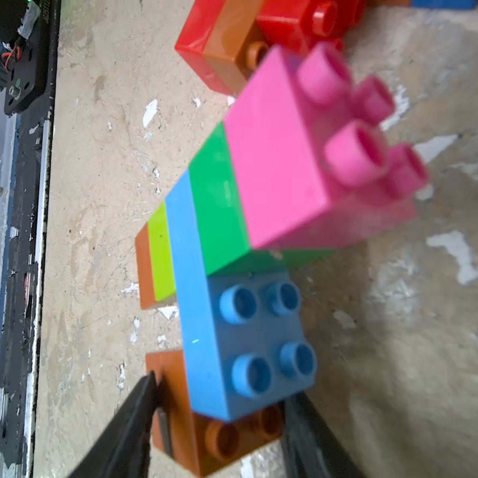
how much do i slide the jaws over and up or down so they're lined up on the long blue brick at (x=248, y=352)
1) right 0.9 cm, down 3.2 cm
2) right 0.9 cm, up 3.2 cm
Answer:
2
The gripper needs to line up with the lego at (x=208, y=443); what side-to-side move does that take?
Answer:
Left 0.2 cm
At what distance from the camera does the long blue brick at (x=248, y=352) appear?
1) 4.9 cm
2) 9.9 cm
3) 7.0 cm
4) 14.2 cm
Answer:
3
